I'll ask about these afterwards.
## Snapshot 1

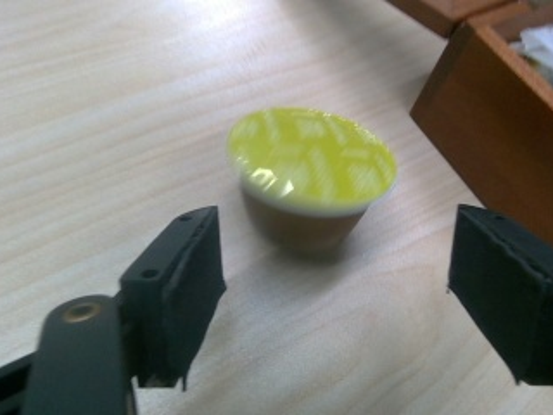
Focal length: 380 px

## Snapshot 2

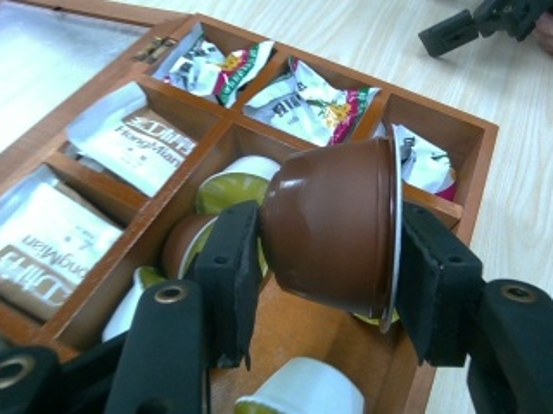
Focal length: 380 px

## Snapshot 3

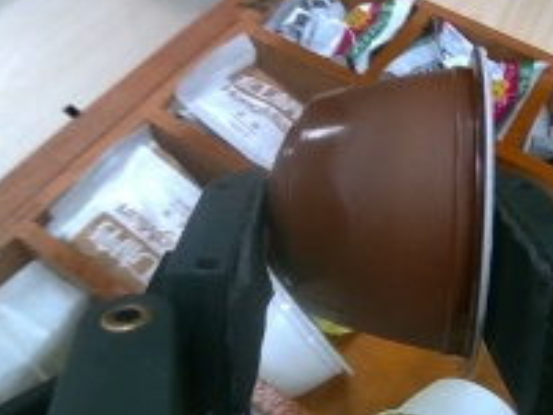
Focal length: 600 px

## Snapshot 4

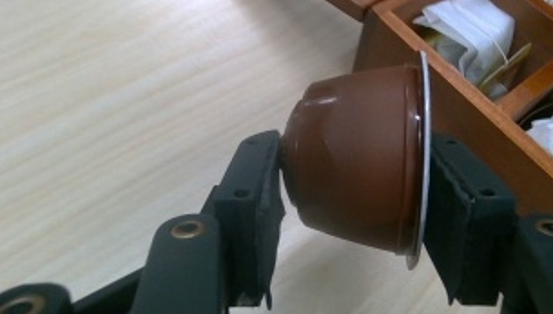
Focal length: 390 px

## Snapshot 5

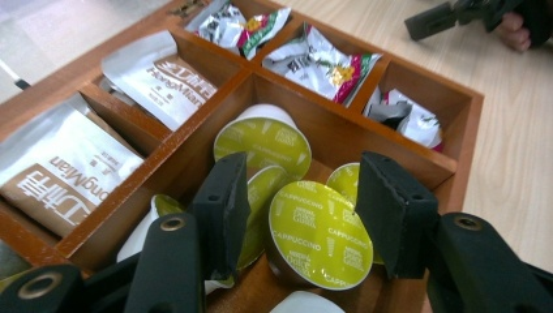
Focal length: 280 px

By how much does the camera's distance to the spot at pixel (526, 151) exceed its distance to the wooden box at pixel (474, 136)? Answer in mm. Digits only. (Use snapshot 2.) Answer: 57
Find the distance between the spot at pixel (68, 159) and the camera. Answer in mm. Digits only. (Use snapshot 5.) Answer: 133
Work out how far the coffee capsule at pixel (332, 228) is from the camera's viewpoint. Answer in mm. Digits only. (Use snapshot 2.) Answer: 87
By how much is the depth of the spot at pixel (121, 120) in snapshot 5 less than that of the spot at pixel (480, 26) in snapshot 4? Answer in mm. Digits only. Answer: 21
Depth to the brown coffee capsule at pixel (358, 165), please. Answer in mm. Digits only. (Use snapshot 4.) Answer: 86
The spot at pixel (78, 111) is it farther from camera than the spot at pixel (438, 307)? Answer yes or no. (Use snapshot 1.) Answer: yes
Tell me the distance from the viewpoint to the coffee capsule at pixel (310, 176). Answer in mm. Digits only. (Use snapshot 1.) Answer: 116
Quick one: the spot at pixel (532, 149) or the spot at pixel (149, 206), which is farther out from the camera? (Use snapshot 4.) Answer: spot at pixel (149, 206)
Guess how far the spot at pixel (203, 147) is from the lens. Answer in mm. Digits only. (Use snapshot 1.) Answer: 154
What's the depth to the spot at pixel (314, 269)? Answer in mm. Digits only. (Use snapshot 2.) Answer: 90
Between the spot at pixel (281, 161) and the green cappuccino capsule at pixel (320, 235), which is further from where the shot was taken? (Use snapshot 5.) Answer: spot at pixel (281, 161)
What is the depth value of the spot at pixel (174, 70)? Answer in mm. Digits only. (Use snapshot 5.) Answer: 169
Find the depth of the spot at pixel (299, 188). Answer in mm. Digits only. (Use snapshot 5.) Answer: 139
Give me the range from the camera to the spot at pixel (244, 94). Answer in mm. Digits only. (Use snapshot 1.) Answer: 168
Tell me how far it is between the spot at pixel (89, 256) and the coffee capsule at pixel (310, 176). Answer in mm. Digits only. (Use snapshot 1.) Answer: 81
